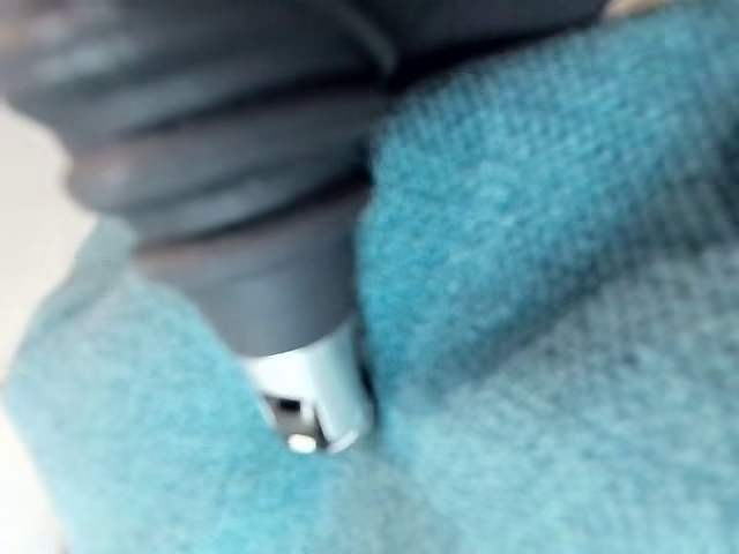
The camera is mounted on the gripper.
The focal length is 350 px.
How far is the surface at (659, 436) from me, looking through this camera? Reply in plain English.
Depth: 4.4 centimeters.
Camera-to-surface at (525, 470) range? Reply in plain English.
I'd say 5.3 centimeters.
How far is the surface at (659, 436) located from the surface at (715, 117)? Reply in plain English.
Best guess: 4.4 centimeters.
